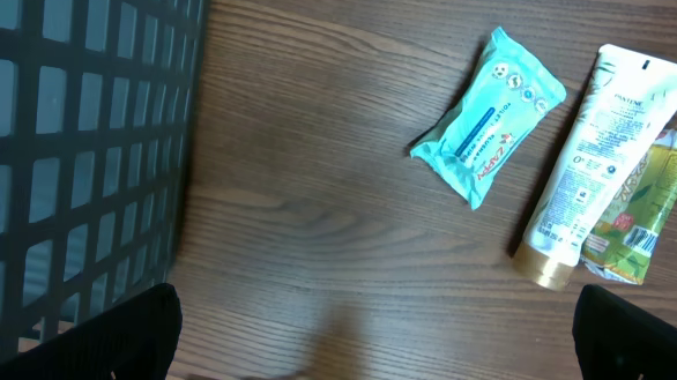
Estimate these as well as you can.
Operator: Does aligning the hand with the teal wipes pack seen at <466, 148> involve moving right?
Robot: Yes
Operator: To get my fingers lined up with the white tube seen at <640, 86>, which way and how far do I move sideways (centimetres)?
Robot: 22.3 cm right
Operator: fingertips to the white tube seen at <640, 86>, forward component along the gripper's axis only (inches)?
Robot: 9.4 in
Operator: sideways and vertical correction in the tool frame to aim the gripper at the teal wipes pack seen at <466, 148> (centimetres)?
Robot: 7.8 cm right and 4.6 cm down
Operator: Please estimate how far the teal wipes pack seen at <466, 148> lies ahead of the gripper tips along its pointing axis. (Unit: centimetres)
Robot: 21.7 cm
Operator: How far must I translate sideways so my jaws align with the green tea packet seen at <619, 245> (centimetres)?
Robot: 20.2 cm right
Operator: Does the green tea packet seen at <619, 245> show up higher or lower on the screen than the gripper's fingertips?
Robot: Higher
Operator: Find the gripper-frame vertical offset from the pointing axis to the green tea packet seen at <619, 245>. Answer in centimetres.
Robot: 11.4 cm down
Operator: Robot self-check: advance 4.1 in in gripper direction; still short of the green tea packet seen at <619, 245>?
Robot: Yes
